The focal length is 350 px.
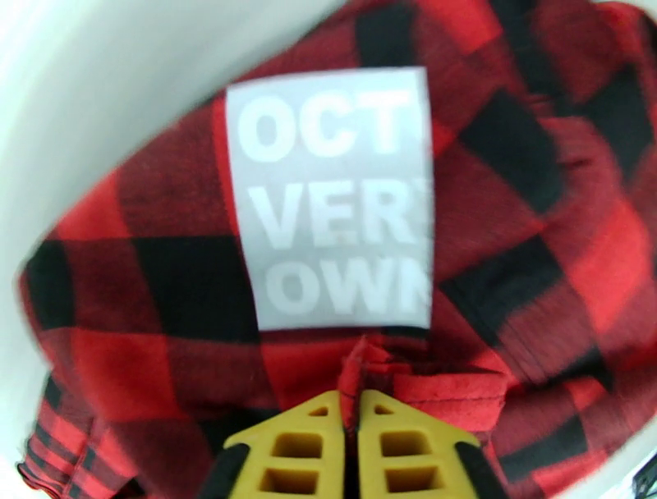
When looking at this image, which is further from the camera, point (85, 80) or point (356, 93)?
point (85, 80)

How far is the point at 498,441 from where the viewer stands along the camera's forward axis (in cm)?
9.8

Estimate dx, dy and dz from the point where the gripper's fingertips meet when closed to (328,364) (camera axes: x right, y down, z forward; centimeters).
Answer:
(-0.6, -1.2, 0.8)

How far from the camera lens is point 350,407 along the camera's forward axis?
76mm

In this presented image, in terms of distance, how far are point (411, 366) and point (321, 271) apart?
3.9cm

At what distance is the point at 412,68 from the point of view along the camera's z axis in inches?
3.28

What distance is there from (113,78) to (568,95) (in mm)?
168

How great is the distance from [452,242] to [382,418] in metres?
0.050

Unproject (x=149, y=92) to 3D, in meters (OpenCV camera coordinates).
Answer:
(-0.071, -0.056, 0.104)

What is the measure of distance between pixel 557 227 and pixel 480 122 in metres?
0.040

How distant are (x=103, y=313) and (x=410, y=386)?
0.103 metres

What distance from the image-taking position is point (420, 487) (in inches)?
2.28

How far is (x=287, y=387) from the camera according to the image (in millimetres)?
101

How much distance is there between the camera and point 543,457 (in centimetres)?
9.4

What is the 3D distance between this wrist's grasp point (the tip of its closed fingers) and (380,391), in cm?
1.1

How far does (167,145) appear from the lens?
84mm

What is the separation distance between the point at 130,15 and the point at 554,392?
229mm

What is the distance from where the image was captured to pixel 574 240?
90 millimetres

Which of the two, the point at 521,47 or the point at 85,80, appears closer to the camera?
the point at 521,47

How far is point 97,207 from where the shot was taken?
88 millimetres

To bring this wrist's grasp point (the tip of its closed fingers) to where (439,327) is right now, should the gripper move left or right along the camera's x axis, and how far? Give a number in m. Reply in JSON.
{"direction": "right", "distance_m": 0.028}

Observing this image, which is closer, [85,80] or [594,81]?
[594,81]

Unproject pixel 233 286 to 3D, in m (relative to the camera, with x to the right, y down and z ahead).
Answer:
(-0.030, 0.012, 0.094)

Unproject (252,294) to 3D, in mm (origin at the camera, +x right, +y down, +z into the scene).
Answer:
(-25, 14, 94)

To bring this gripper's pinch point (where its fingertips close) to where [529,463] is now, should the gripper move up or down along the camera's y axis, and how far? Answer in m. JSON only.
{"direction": "down", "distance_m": 0.038}
